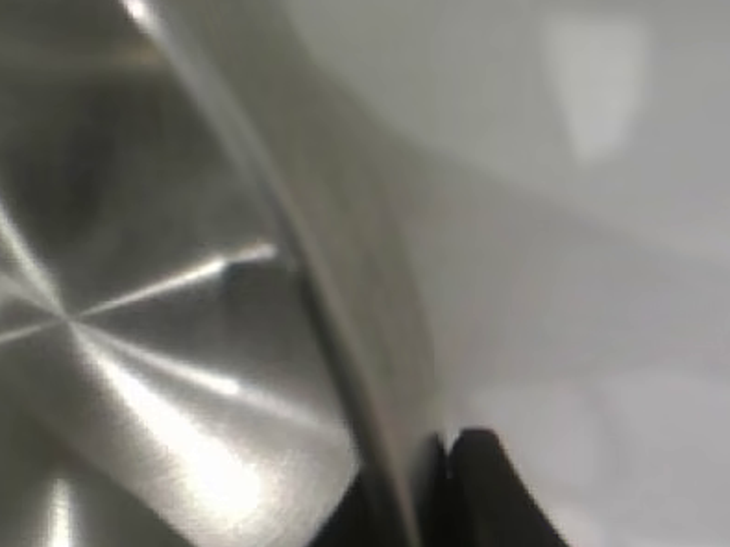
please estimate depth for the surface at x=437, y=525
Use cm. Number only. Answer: 10.1
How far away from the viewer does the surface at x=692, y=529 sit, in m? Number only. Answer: 0.198
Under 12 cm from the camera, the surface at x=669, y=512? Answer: no
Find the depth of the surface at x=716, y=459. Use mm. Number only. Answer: 192
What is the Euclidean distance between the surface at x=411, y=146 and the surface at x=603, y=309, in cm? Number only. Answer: 5.3
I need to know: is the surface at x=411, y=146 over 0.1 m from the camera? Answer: yes
